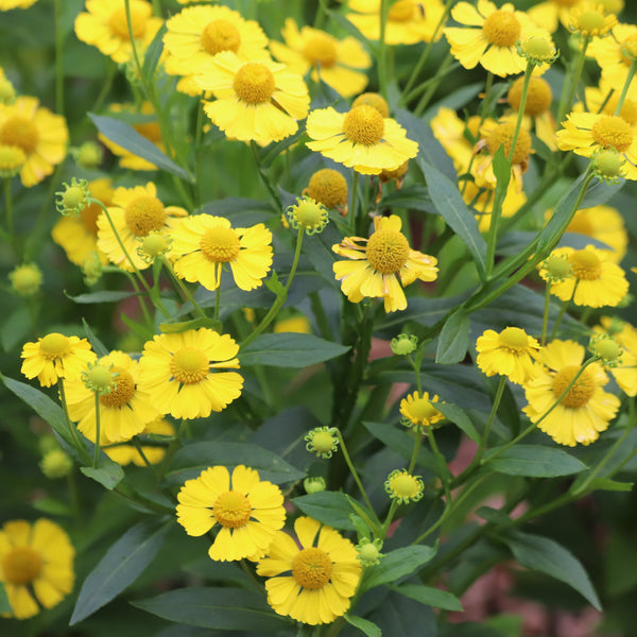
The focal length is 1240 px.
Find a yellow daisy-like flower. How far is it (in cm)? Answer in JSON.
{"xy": [360, 139], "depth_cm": 45.2}
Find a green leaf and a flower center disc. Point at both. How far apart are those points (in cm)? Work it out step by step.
Green leaf: at (216, 610), depth: about 47.9 cm
Flower center disc: at (312, 568), depth: about 44.3 cm
Offset in the image plane: about 4.4 cm
Depth offset = 47.9 - 44.3 = 3.6 cm
Straight-line distance = sqrt(offset in the image plane^2 + depth offset^2) = sqrt(4.4^2 + 3.6^2) = 5.7 cm
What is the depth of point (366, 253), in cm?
44.5
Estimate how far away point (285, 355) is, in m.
0.462
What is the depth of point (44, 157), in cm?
60.5
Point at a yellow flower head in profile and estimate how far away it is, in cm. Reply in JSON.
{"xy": [254, 98], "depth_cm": 46.5}
